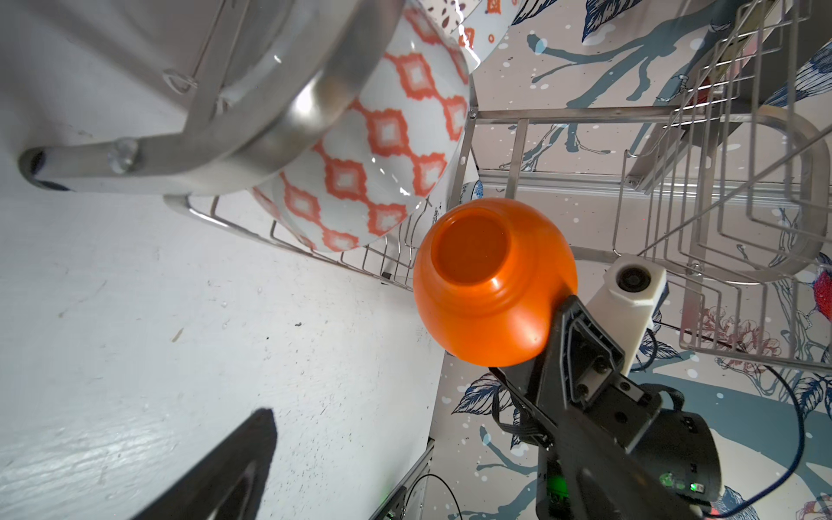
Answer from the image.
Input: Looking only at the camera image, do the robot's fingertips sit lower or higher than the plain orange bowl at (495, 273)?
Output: The robot's fingertips are lower in the camera image.
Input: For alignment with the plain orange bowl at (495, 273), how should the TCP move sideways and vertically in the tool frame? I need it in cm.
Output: I'd say 4.5 centimetres to the right and 0.8 centimetres up.
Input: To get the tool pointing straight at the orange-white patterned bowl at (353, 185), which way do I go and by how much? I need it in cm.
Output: 2.0 centimetres to the left and 6.2 centimetres up in the end effector's frame.
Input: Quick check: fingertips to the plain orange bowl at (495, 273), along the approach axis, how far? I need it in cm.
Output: I'd say 7.5 centimetres.
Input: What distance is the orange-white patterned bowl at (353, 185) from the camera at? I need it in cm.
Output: That's 10.2 centimetres.
